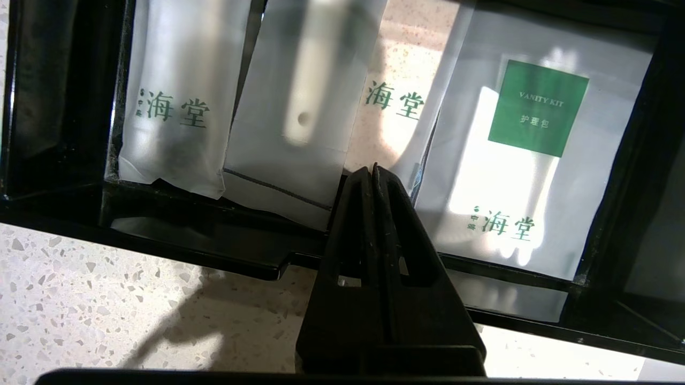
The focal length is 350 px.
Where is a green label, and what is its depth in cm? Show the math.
Position in the image: (538, 107)
Edge pixels: (528, 150), (548, 68)
Size in the image = sqrt((548 - 528)^2 + (150 - 68)^2) = 84 px
Physical size: about 2.8 cm
Depth = focal length * physical size / size in the image = 350 * 2.8 / 84 = 11.7 cm
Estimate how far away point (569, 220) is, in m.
0.127
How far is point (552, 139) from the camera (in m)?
0.122
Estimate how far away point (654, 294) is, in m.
0.116
